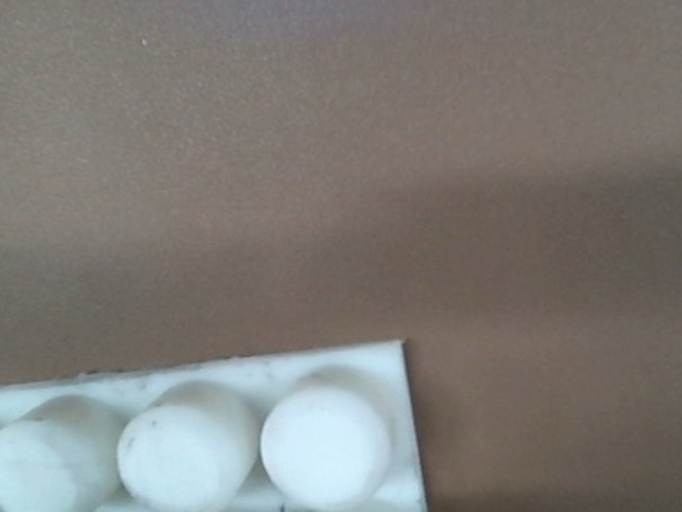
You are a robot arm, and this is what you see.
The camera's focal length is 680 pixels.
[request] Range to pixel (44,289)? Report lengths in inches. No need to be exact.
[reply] 6 in
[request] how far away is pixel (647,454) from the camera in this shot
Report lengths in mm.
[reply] 146 mm
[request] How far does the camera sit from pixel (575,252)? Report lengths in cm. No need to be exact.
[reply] 14 cm
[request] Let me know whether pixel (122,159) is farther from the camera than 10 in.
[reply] nope
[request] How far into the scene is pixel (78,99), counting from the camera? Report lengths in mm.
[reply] 154 mm
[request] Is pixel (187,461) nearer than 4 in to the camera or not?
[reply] nope
